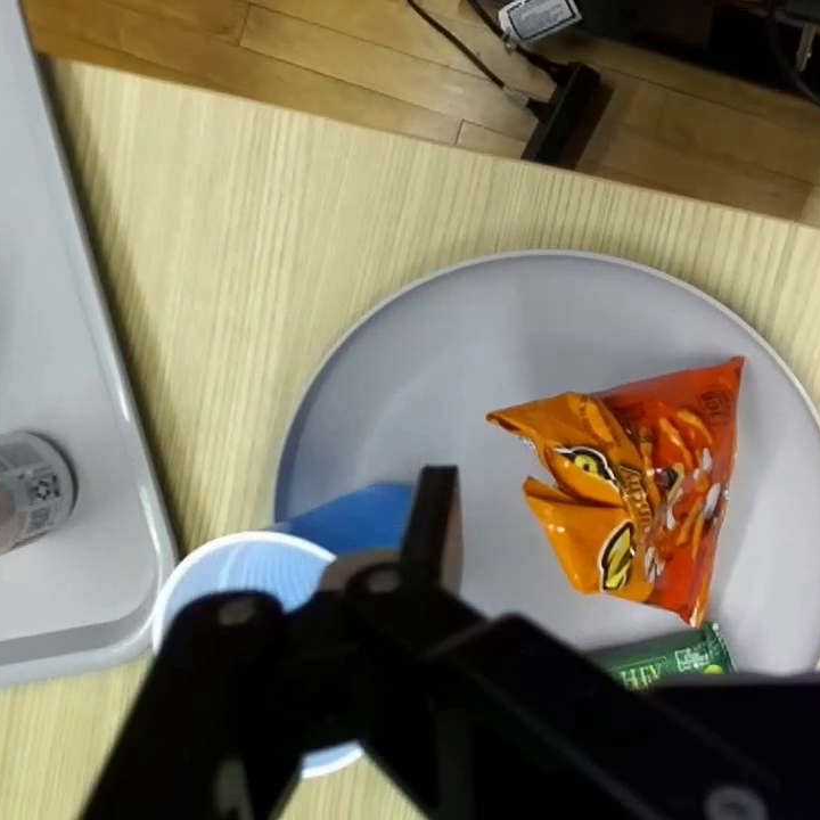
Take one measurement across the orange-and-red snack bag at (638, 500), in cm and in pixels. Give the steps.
Actual span ~ 9.5 cm
Opposite edges: (615, 387), (660, 606)
Span in pixels = sqrt((660 - 615)**2 + (606 - 387)**2) = 224 px
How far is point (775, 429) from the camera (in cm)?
36.4
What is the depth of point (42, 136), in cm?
39.1
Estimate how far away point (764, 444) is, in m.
0.366
